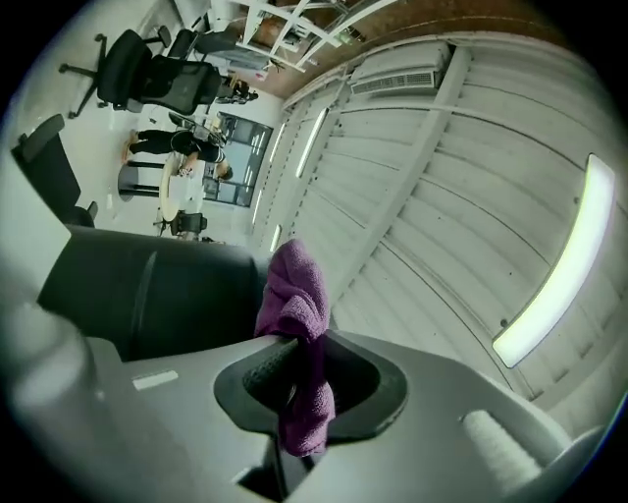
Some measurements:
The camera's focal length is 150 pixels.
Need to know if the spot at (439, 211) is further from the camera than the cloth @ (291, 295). Yep.
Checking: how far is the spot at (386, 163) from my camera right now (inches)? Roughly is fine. 54 inches.
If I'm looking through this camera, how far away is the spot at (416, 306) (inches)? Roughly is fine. 41 inches.
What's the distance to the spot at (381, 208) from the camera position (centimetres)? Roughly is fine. 121 centimetres.
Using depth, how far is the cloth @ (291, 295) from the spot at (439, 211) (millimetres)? 1377 millimetres.
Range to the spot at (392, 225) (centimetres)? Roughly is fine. 131 centimetres.
